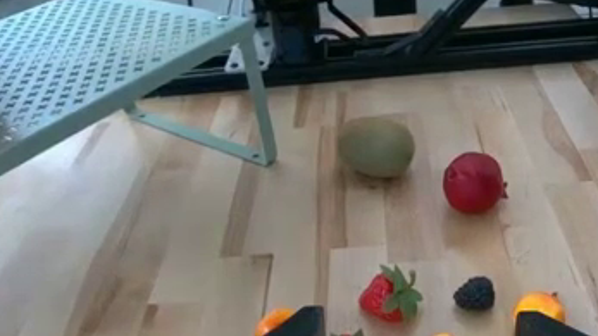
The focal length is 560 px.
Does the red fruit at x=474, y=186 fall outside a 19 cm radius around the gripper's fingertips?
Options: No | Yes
Yes
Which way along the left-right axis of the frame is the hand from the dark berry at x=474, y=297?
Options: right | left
left
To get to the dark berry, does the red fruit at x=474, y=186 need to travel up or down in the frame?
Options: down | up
down
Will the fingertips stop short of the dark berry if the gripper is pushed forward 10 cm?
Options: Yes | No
Yes
